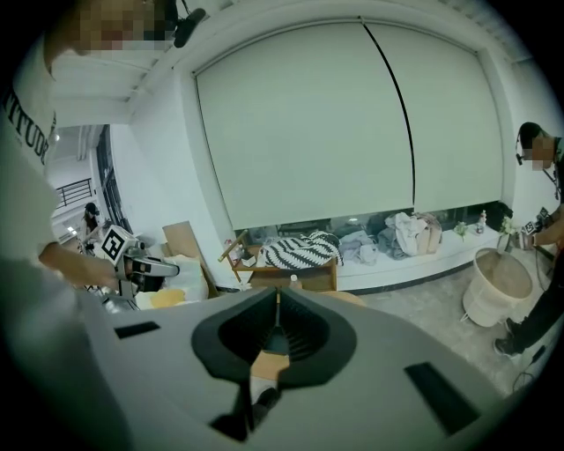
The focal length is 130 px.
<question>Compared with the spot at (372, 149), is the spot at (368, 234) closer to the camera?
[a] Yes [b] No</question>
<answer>b</answer>
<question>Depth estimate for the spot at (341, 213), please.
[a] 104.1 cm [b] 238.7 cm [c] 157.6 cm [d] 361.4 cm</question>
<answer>a</answer>
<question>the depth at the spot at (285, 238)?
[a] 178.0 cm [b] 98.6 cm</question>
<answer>b</answer>
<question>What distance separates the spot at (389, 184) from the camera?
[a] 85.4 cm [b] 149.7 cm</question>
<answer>a</answer>
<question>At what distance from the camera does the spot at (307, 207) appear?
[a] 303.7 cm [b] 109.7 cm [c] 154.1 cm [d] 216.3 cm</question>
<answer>b</answer>
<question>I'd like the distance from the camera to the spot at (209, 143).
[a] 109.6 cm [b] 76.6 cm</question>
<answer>a</answer>
